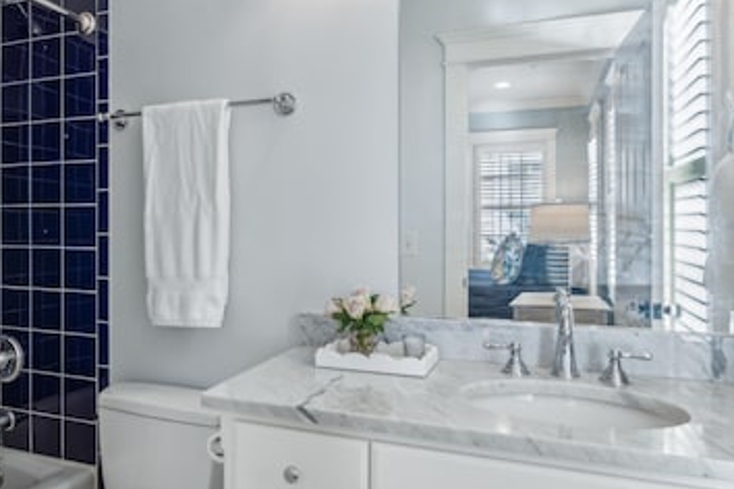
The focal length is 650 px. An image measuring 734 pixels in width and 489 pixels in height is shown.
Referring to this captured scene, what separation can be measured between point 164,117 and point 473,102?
0.87 meters

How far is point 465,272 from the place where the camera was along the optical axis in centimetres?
170

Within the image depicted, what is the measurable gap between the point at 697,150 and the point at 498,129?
0.42 m

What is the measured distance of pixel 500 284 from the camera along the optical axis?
1677mm

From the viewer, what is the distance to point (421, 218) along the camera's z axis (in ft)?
5.62

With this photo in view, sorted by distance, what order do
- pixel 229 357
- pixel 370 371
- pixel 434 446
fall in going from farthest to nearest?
pixel 229 357 > pixel 370 371 > pixel 434 446

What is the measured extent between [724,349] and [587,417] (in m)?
0.33

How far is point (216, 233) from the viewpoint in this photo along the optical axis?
5.88 ft

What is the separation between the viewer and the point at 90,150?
1.98 m

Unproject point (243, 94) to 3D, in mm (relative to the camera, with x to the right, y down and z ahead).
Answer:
(-364, -441, 1841)

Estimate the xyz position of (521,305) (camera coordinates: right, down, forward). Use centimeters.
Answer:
(36, 15, 166)

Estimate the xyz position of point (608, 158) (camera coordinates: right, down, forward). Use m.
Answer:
(0.54, -0.20, 1.60)

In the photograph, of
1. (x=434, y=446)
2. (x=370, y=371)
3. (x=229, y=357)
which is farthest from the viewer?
(x=229, y=357)

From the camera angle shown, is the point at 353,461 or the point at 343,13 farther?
the point at 343,13

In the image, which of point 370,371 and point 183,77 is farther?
point 183,77

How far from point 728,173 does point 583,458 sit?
755 mm

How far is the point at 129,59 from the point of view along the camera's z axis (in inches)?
76.6

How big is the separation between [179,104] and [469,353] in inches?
41.6

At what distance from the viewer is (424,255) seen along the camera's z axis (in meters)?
1.72

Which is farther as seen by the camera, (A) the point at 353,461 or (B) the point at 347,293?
(B) the point at 347,293

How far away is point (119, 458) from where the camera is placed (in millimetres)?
1744

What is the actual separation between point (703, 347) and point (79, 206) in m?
1.74

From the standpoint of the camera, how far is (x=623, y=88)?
5.24 ft
